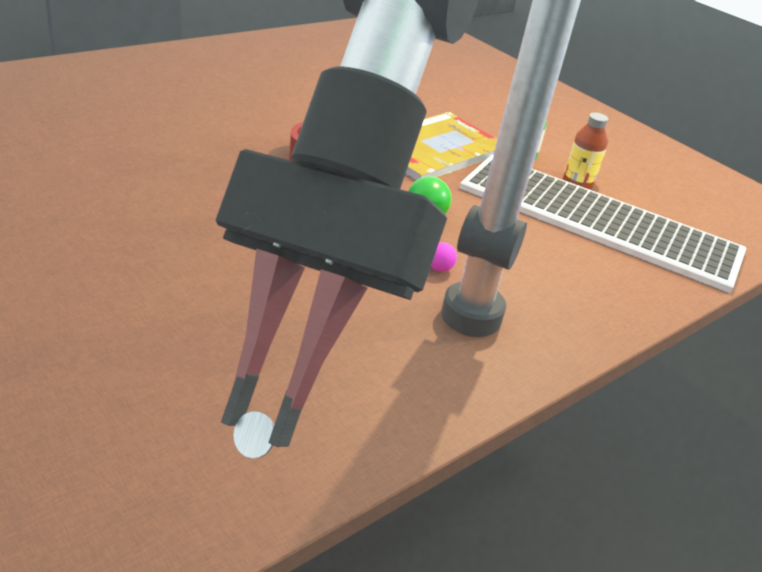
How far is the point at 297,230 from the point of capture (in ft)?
1.388

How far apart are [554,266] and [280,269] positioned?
0.753 meters

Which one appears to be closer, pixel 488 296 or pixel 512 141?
pixel 512 141

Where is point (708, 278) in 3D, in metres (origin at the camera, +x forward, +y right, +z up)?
(1.132, 0.472, 0.010)

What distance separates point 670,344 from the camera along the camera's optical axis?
1049 millimetres

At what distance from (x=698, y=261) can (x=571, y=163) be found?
10.67 inches

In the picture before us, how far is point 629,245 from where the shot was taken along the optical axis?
117.1cm

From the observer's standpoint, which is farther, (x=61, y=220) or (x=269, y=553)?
(x=61, y=220)

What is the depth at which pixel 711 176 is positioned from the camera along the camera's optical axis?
4.698ft

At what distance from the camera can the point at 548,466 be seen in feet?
5.885

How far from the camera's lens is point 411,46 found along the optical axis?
1.403 feet

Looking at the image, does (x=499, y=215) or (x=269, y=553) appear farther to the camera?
(x=499, y=215)

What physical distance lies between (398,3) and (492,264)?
0.528m

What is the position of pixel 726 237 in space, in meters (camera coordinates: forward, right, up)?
(1.260, 0.556, 0.078)

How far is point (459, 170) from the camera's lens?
4.337ft

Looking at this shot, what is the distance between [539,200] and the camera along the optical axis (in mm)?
1239

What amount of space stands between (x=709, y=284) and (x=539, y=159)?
0.395m
